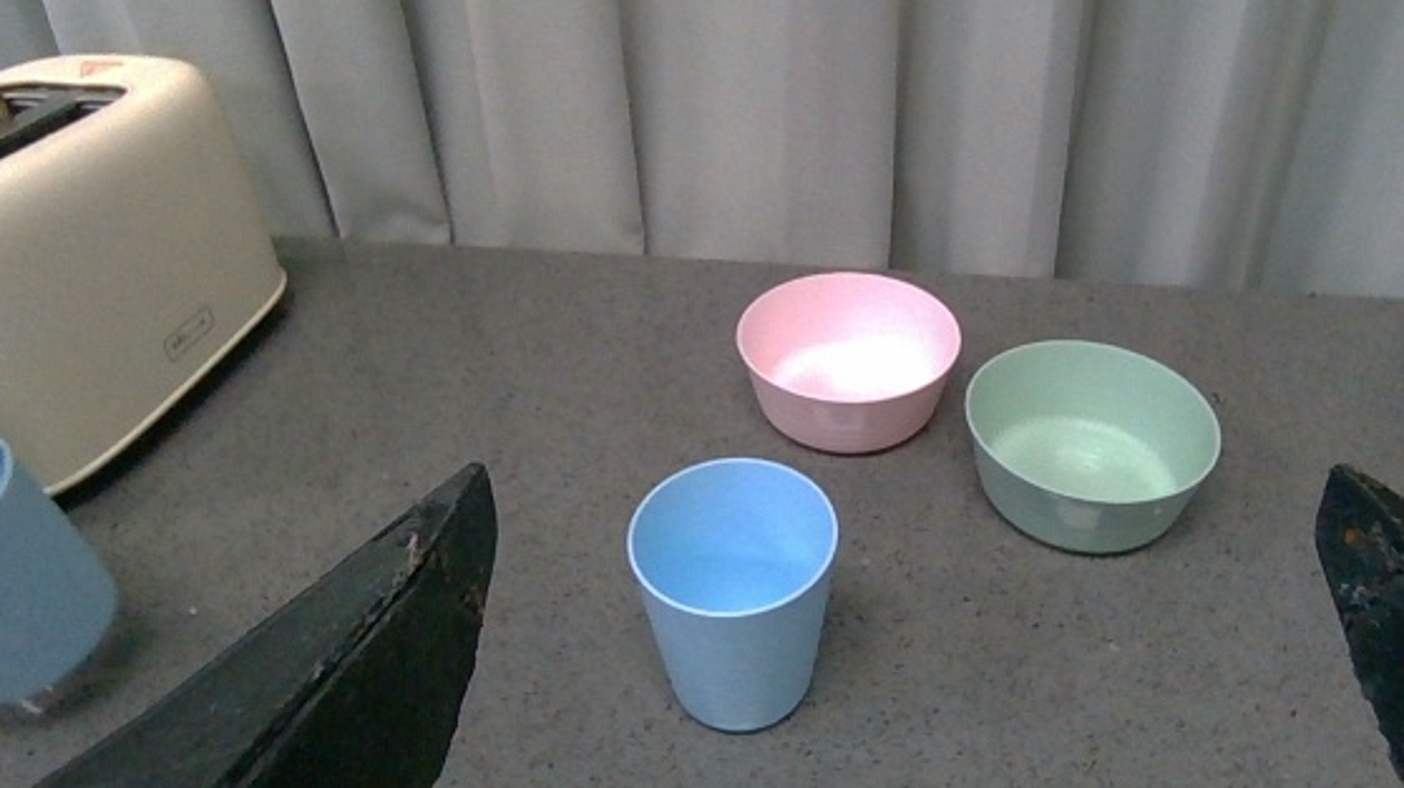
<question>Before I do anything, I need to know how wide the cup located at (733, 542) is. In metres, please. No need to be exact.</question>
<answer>0.07 m.</answer>
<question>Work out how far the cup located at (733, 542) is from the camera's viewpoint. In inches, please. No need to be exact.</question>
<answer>16 in.</answer>
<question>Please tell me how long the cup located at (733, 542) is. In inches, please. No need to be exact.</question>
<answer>4 in.</answer>
